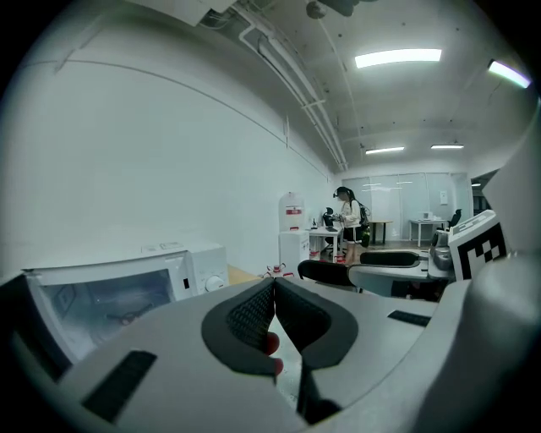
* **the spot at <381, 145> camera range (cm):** 322.2
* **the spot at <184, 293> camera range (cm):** 21.8
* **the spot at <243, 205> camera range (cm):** 113.7
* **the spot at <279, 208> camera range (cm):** 156.9
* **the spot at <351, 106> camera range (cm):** 223.5
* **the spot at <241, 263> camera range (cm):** 109.6
